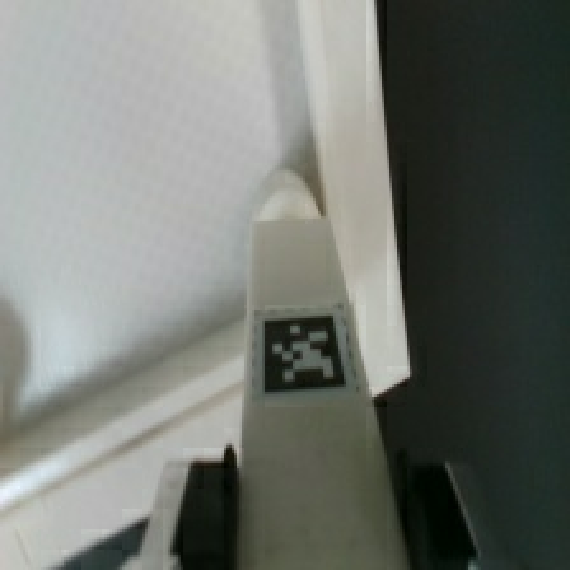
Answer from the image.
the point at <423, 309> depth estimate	21 cm
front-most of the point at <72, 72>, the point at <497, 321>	the point at <72, 72>
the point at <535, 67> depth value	19 cm
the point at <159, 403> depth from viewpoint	18 cm
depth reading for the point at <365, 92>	16 cm
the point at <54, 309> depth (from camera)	20 cm
